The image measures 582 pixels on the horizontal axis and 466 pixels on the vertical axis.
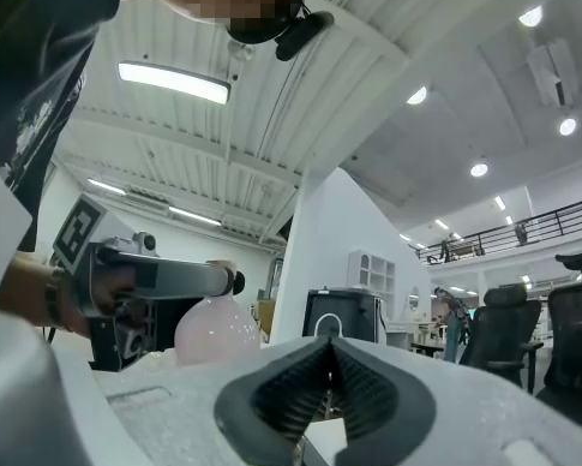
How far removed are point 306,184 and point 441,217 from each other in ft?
22.978

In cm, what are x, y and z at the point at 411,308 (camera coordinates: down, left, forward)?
(164.0, -258.2, 319.5)

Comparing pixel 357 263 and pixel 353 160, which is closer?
pixel 357 263

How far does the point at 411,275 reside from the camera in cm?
351.0

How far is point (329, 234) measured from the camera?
3065 millimetres

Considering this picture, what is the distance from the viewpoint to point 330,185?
3437 mm

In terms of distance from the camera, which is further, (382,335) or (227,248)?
(227,248)

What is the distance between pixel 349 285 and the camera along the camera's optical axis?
292.0 centimetres

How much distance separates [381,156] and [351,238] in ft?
12.384

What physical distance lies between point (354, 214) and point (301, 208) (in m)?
1.841

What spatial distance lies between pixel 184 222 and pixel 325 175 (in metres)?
4.363

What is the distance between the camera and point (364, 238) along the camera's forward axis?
3.346 metres

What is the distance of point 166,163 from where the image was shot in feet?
9.801

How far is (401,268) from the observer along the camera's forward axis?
11.309 feet

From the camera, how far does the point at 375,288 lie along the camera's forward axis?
2883 millimetres

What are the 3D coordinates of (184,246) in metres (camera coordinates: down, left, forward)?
(0.334, 2.918, 4.743)

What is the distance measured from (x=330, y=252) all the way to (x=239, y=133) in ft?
7.269

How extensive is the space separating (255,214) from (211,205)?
969mm

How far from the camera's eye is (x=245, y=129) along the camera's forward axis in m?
2.081

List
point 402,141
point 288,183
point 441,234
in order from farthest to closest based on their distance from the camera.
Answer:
point 441,234 → point 402,141 → point 288,183

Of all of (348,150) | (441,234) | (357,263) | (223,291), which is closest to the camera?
(223,291)

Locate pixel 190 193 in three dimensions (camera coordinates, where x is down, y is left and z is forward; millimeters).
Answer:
(-864, 2223, 3855)
